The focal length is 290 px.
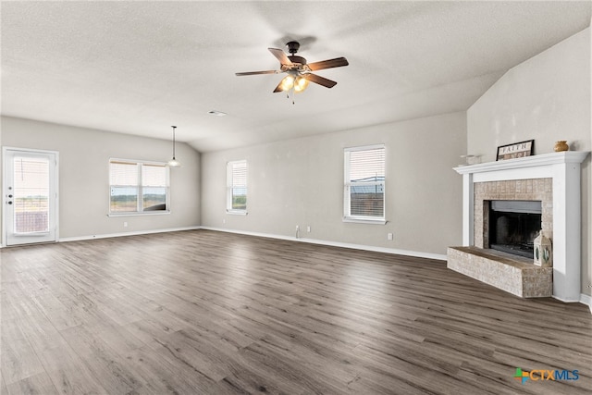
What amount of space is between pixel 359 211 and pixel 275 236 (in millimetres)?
2683

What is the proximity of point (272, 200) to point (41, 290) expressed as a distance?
5.39 metres

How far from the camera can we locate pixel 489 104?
4480 millimetres

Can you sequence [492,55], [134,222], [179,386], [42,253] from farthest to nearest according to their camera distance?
1. [134,222]
2. [42,253]
3. [492,55]
4. [179,386]

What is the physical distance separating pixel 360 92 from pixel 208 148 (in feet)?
20.7

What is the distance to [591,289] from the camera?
300 cm

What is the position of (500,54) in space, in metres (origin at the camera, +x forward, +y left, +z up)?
(3.55, -2.55, 1.79)

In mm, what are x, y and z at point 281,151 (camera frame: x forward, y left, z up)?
(7965, 401, 1292)

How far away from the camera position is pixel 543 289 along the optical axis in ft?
10.8

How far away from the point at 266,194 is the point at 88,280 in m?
5.00

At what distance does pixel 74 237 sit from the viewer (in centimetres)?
742

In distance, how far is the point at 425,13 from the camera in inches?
108

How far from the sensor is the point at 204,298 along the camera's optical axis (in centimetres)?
328

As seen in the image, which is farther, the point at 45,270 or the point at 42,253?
the point at 42,253

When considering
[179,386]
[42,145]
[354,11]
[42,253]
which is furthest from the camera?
[42,145]

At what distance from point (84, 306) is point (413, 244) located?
530 centimetres

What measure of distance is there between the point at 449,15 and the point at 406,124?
3.13 m

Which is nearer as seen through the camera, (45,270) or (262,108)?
(45,270)

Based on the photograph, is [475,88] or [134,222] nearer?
[475,88]

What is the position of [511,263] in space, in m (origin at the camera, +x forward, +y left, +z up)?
(3.62, -2.74, -0.83)

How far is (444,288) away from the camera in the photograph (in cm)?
364

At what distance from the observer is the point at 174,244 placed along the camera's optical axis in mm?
6910

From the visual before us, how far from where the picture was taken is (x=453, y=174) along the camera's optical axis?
17.2 ft
